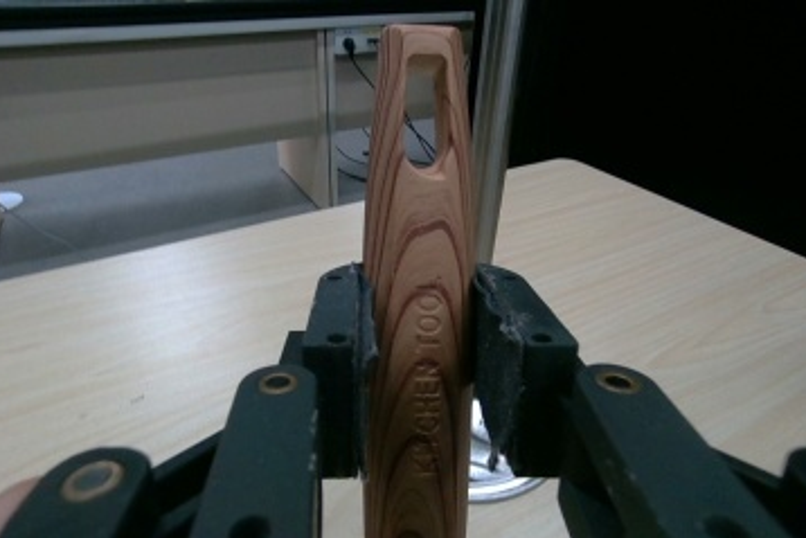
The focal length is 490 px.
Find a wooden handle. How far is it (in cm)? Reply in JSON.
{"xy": [419, 228], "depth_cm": 9.6}
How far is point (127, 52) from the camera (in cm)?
146.9
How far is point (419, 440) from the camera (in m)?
0.098
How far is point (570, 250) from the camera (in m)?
0.504
